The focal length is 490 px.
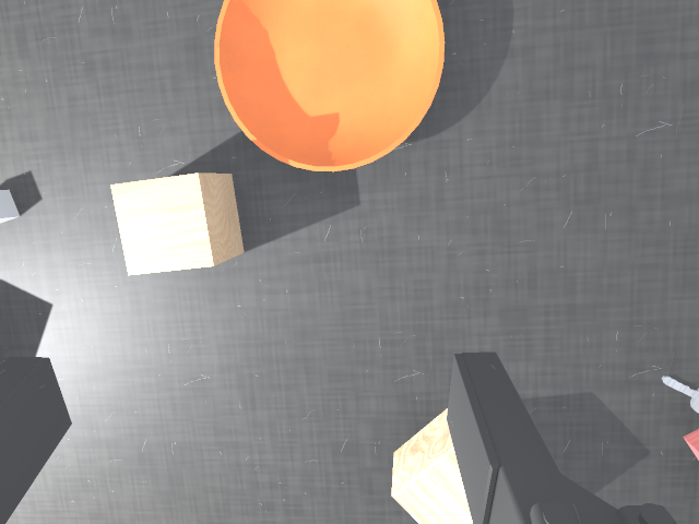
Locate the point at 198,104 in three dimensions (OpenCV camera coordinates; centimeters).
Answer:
(-10.1, -10.5, 32.8)

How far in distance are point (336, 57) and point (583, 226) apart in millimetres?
189

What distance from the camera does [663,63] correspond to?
11.47 inches

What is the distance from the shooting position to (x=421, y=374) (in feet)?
1.119

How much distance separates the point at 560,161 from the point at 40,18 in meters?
0.354

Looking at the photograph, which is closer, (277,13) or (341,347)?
(277,13)

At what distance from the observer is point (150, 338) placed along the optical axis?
36.1cm

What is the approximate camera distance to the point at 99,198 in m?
0.347

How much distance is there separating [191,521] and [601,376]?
321 mm

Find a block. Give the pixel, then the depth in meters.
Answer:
(430, 477), 0.297 meters

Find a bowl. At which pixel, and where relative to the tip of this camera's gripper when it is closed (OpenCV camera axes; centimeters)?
(329, 75), offset (1.0, -14.9, 18.8)

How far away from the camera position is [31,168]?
34.9 centimetres

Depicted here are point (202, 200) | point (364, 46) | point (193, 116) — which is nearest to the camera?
point (202, 200)

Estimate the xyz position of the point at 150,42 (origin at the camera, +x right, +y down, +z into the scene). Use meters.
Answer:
(-0.131, -0.145, 0.325)

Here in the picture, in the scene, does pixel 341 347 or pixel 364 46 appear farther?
pixel 341 347

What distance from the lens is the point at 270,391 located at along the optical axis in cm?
35.7

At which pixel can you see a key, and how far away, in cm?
(685, 391), 31.9 cm

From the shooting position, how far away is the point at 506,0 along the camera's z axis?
0.295 metres

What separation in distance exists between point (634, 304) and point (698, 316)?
40 millimetres

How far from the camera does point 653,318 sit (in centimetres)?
31.6

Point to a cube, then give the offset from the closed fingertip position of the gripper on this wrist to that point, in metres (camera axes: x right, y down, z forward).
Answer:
[177, 222], offset (-0.077, -0.055, 0.164)
